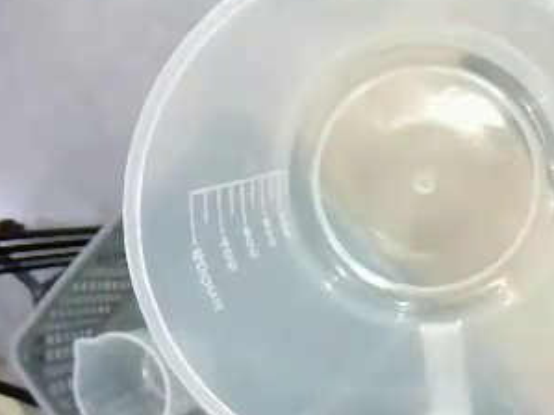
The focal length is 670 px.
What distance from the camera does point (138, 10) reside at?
174.0 cm

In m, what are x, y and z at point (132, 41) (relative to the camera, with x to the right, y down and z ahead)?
(-0.389, -0.443, 1.736)

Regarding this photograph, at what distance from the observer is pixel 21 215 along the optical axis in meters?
1.83

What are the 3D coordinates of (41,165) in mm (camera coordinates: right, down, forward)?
(-657, -129, 1810)

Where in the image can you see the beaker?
(410,186)

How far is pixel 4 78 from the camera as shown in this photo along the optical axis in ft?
6.16

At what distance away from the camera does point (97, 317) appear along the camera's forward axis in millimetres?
653

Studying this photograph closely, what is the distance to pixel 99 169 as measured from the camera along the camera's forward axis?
68.76 inches

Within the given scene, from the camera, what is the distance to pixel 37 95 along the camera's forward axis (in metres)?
1.83

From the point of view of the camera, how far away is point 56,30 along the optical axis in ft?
5.99

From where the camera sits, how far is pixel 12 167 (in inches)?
72.62
